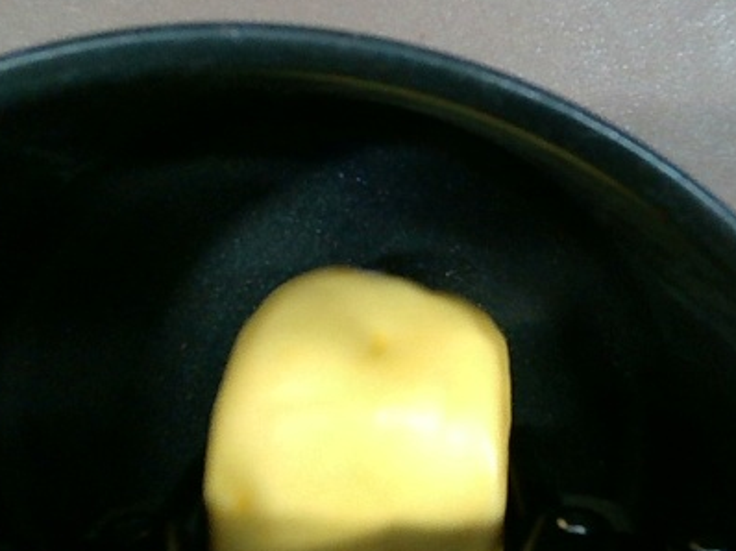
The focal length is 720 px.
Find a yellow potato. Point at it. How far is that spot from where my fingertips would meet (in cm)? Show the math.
Where the fingertips would meet: pixel (373, 457), depth ≈ 16.4 cm
Yellow potato: pixel (361, 463), depth ≈ 11.6 cm
Forward = object depth − fingertip depth = 11.6 − 16.4 = -4.8 cm
Right of the fingertips ≈ 0.1 cm
Down from the fingertips ≈ -1.7 cm
Distance = √(forward² + right² + down²) = √((-4.8)² + 0.1² + (-1.7)²) = 5.1 cm
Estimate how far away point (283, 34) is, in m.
0.10
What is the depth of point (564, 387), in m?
0.15
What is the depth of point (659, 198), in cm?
9.5
